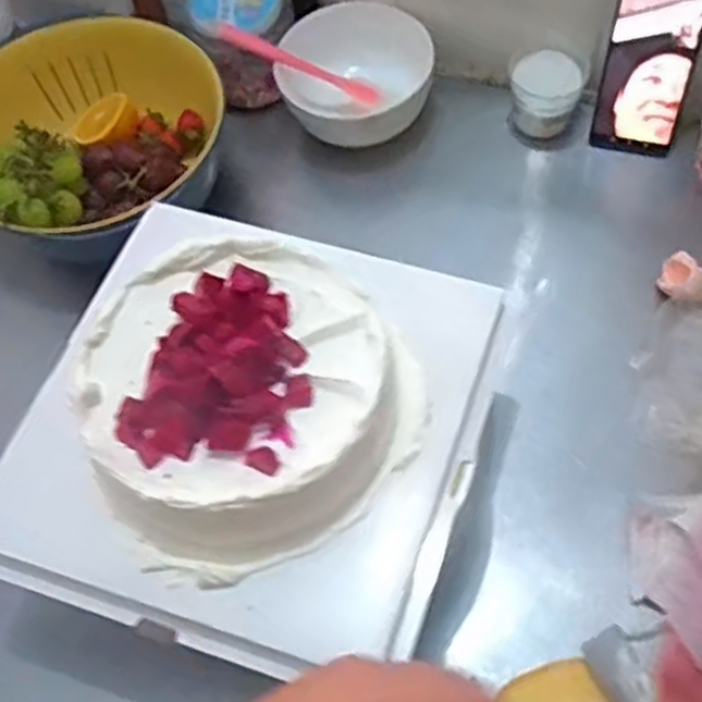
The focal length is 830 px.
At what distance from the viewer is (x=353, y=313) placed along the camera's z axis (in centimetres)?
51.3

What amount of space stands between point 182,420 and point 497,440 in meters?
0.302

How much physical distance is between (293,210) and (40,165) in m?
0.269

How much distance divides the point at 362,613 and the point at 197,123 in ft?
1.705

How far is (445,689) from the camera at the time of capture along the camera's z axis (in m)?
0.318

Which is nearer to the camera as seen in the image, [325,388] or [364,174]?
[325,388]

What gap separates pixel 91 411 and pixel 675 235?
570 millimetres

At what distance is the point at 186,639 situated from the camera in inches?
19.05

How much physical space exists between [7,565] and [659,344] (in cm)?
51.0

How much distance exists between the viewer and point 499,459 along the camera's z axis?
0.671 metres

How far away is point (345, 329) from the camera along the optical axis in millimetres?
509

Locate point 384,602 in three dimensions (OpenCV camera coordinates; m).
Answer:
(0.020, 0.148, 0.485)

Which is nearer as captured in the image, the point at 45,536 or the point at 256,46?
the point at 45,536

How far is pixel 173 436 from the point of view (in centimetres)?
47.1

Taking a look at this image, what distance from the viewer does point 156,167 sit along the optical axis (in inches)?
30.13

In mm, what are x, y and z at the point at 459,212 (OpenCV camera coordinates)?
(116, -147, 884)

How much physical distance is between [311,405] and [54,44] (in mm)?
511

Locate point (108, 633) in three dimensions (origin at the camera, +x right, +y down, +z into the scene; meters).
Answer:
(-0.204, 0.239, 0.707)

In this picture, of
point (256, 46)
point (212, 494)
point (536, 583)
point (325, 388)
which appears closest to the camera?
point (212, 494)

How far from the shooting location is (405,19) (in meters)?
0.801

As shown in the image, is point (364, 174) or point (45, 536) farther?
point (364, 174)

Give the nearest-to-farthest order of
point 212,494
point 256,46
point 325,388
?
point 212,494
point 325,388
point 256,46

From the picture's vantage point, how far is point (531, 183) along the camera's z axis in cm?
84.5
